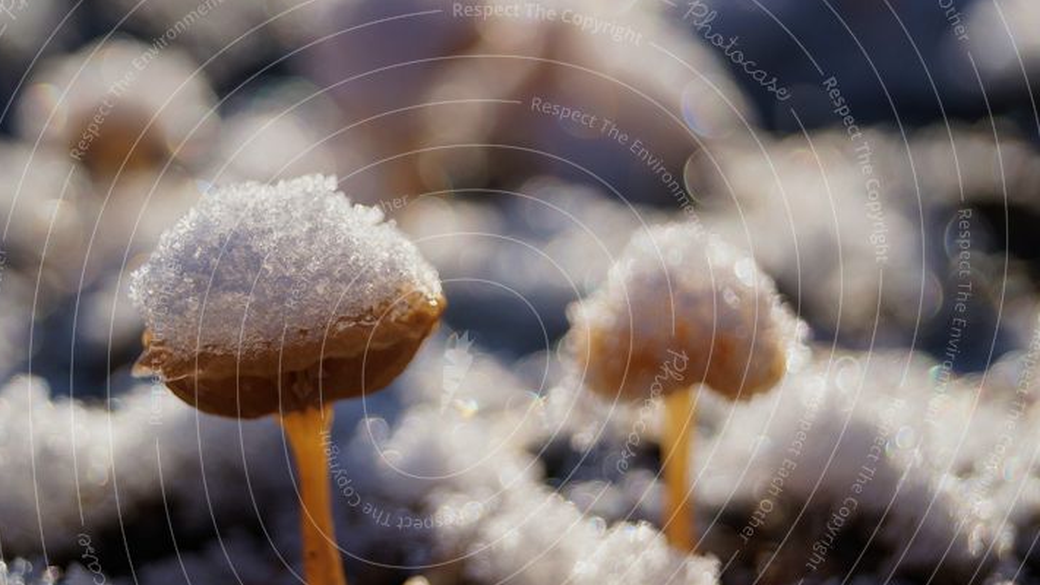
the second mushroom at (x=683, y=341) grasp width: 21 mm
the second mushroom at (x=683, y=341) observed depth: 113 mm
